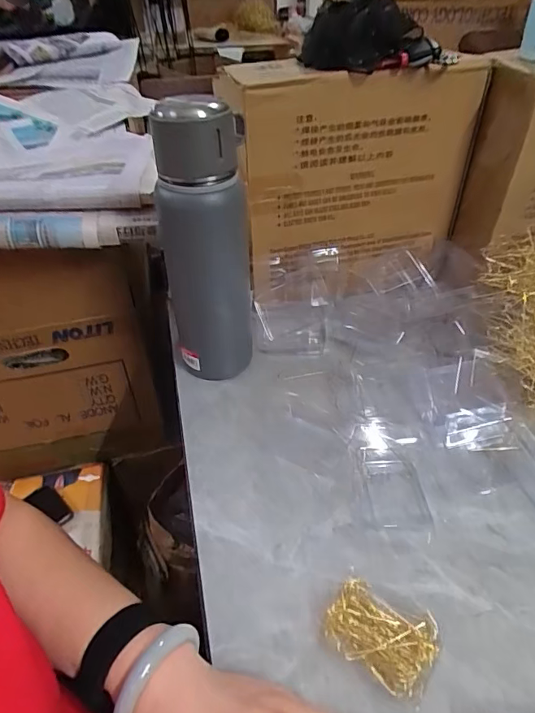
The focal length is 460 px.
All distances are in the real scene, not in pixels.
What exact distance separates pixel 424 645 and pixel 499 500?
153mm

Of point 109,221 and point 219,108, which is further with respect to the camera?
point 109,221

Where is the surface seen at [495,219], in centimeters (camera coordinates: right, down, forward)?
(27.5, -16.5, 54.9)

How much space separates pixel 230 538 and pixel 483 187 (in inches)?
19.13

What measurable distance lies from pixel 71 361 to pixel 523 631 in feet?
2.03

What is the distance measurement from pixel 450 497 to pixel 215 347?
270 millimetres

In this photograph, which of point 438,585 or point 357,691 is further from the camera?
point 438,585

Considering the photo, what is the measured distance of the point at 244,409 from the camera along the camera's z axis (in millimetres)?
483

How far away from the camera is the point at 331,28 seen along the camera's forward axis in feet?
1.53

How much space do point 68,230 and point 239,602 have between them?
388 millimetres

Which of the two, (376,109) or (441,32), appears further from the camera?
(441,32)

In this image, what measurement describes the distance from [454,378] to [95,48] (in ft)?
5.31

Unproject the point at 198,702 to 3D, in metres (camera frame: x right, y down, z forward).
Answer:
(-0.039, 0.198, 0.260)

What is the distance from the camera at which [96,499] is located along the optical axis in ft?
2.43

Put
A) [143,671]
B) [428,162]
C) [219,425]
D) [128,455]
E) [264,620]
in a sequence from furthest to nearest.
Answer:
[128,455]
[428,162]
[219,425]
[264,620]
[143,671]

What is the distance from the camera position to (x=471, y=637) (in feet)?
1.06

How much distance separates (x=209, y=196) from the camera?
0.38 metres

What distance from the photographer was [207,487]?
1.355ft

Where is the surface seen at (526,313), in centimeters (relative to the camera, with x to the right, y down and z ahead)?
(25.7, -4.2, 45.2)

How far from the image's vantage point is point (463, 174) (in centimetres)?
56.0

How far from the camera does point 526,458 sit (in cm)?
42.8

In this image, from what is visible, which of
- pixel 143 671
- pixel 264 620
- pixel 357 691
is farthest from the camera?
pixel 264 620

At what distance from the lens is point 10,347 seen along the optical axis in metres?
0.64
